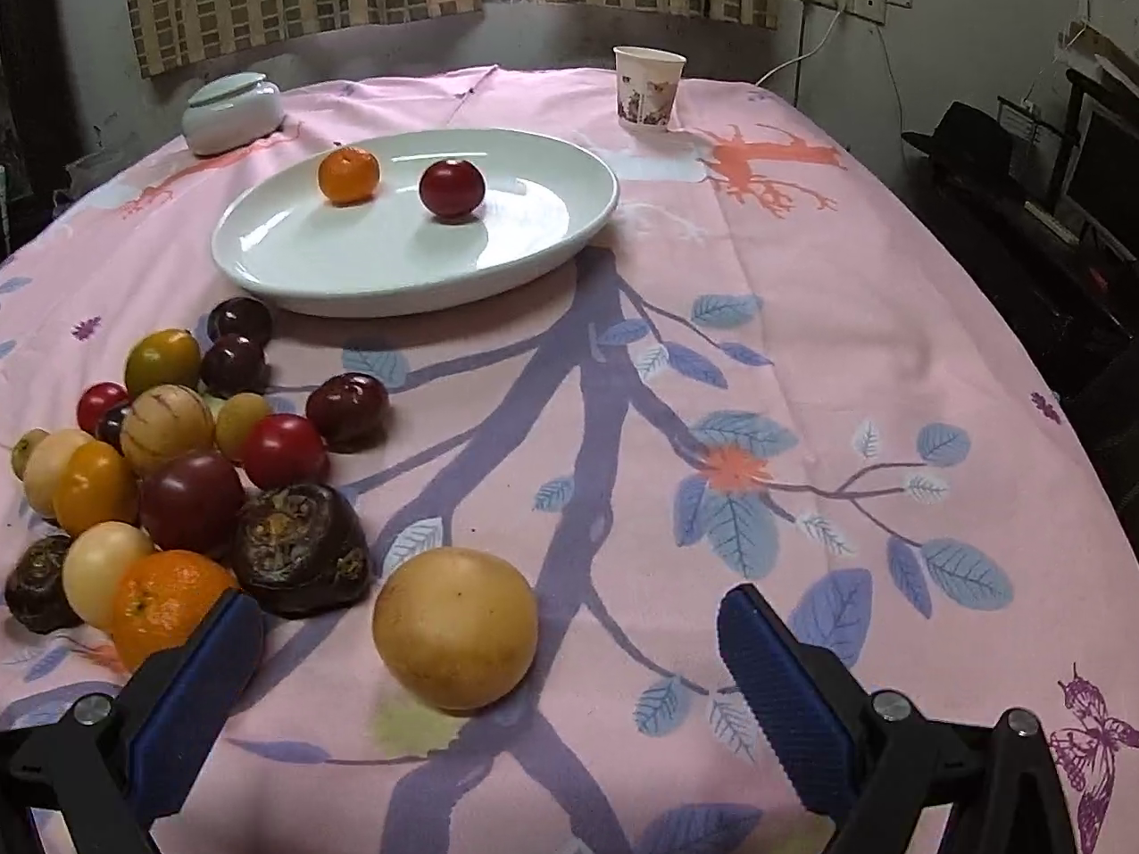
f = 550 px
(1) Take the large round tan pear-like fruit at (457,616) as the reference point: in the frame, is the white oval ceramic plate at (383,257) up or down from it?
Solution: up
(2) Would a robot that picked up the small orange mandarin at (348,177) and carried it to the large round tan pear-like fruit at (457,616) need to move it farther from the camera or closer to the camera?
Solution: closer
(3) camera-relative depth of the large round tan pear-like fruit at (457,616) versus the white oval ceramic plate at (383,257): closer or farther?
Solution: closer
(4) From this view, does the large round tan pear-like fruit at (457,616) appear wider than 2 cm?
Solution: yes
(5) Is the large round tan pear-like fruit at (457,616) down or up from the small orange mandarin at (348,177), going by the image?
Solution: down
(6) Please say which way the white oval ceramic plate at (383,257) must be moved horizontally for it to be centred in this photo.
Solution: right
(7) Should the small orange mandarin at (348,177) be moved right or left so that it lands in the horizontal middle of the photo?
Solution: right
